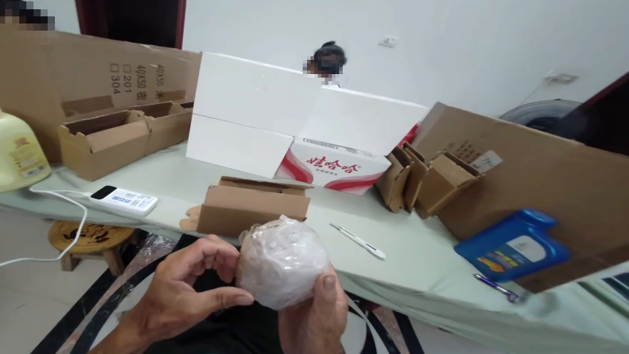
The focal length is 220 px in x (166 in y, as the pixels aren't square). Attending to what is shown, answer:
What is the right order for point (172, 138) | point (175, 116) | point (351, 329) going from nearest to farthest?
point (175, 116) → point (172, 138) → point (351, 329)

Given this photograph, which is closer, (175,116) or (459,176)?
(175,116)

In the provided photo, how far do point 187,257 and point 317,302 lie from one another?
0.140m

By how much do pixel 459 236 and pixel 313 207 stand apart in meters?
0.451

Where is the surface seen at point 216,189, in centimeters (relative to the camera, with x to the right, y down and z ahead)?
(-17.7, 3.2, 39.1)

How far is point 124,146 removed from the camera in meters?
0.495

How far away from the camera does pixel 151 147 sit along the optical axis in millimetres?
642

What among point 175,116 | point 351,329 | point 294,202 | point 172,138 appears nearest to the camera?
point 294,202

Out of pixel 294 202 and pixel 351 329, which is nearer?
pixel 294 202

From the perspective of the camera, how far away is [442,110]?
1.230 m

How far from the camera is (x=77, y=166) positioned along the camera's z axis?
42.7cm

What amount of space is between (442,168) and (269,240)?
31.82 inches

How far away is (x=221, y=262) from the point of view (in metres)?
0.244

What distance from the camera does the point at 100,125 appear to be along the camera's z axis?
0.486 m

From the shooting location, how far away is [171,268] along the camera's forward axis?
18.6 cm

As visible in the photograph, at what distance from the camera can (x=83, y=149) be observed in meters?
0.388

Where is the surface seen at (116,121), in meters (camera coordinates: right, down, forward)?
(-0.590, -0.226, 0.536)

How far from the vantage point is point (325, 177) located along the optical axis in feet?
2.867

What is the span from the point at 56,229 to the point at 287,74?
3.118ft

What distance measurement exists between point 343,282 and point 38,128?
3.295ft

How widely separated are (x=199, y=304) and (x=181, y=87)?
3.290 feet

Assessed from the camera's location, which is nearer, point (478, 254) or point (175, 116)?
point (175, 116)

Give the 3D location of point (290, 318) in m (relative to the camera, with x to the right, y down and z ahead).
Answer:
(-0.029, 0.216, 0.270)
